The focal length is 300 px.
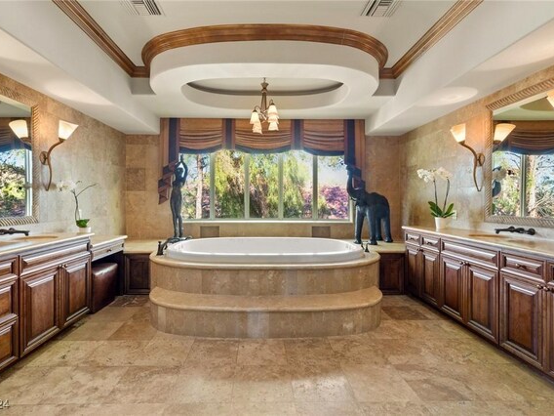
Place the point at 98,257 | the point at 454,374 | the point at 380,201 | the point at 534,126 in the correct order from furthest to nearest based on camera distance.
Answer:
the point at 380,201 > the point at 98,257 > the point at 534,126 > the point at 454,374

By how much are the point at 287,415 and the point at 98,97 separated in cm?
310

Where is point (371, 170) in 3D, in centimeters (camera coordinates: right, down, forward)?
(146, -59, 478)

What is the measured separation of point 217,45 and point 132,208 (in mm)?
2924

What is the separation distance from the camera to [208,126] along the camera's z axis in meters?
4.52

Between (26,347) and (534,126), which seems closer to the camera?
(26,347)

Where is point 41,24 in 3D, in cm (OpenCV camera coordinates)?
(-163, -126, 203)

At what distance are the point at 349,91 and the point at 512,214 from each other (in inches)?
78.8

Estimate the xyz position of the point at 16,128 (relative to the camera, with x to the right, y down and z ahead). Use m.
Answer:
(-2.28, -0.69, 2.55)

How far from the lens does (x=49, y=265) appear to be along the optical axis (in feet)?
7.65

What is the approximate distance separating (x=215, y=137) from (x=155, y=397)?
3506 mm

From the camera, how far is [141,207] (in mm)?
4586

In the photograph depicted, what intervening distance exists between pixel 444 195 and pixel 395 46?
6.03 feet

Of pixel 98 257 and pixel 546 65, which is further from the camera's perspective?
pixel 98 257

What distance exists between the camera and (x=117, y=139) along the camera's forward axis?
430 centimetres

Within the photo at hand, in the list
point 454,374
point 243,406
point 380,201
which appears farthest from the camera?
point 380,201

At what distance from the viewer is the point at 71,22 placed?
235cm

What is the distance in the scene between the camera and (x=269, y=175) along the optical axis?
4.80 meters

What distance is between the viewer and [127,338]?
2.54 meters

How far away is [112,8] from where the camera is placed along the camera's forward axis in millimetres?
2352

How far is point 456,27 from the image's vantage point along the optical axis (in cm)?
253

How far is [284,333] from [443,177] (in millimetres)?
2470

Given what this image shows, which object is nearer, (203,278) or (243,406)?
(243,406)
